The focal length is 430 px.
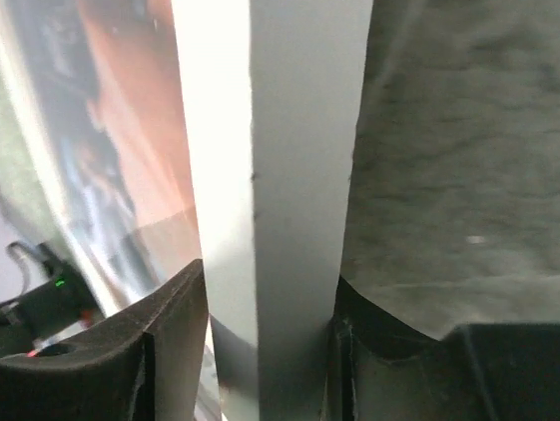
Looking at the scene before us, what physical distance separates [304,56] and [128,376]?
0.190 feet

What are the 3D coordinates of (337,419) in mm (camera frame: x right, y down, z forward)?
(11, 40, 81)

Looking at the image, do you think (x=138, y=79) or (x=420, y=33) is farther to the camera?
(x=138, y=79)

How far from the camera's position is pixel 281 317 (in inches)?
3.94

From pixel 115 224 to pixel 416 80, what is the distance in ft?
0.932

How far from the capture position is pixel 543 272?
0.114 meters

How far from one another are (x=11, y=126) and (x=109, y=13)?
1.039 ft

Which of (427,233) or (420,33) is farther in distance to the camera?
(427,233)

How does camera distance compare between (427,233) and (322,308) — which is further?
(427,233)

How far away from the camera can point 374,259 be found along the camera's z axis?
0.512 ft

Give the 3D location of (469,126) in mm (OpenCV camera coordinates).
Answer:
(49, -22, 112)

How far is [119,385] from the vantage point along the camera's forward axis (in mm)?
61

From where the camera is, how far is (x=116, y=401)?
0.196 ft

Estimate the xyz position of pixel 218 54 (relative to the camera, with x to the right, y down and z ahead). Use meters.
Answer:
(-0.011, -0.027, 0.075)

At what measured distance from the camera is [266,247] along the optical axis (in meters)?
0.089

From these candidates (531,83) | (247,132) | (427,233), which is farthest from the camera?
(427,233)

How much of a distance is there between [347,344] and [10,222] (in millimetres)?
805

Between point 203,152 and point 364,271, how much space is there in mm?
94

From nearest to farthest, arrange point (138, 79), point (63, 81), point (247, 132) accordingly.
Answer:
1. point (247, 132)
2. point (138, 79)
3. point (63, 81)

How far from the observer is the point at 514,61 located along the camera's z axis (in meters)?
0.098

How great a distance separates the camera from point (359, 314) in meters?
0.094

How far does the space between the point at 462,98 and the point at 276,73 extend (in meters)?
0.060

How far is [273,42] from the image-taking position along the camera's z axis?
0.070 metres
